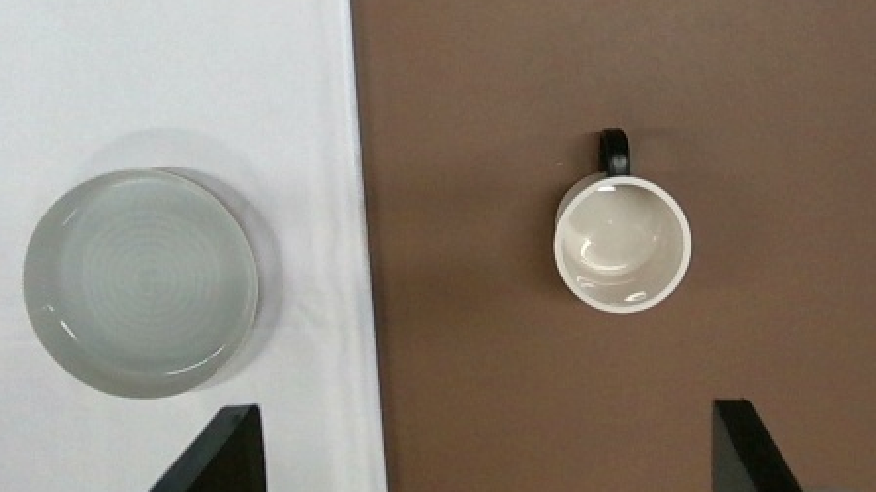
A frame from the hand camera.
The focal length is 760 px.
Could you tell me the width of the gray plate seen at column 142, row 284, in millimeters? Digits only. 185
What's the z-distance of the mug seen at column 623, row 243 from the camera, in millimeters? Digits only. 606
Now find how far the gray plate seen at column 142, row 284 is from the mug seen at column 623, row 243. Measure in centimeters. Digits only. 38.5
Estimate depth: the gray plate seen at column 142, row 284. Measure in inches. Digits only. 23.8
